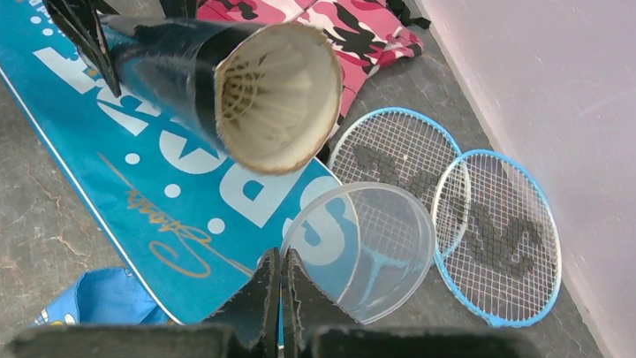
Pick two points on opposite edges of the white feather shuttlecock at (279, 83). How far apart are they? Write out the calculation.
Real size ~ 6.7 cm
Edge pixels: (279, 24), (279, 173)
Size in pixels = 173 - 24 = 149 px
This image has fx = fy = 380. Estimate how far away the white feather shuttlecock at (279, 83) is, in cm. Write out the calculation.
Depth = focal length * real size / size in pixels = 380 * 6.7 / 149 = 17.1 cm
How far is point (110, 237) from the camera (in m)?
0.40
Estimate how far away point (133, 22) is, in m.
0.29
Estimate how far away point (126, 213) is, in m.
0.41
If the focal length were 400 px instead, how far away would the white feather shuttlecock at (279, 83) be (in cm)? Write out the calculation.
Depth = focal length * real size / size in pixels = 400 * 6.7 / 149 = 18.0 cm
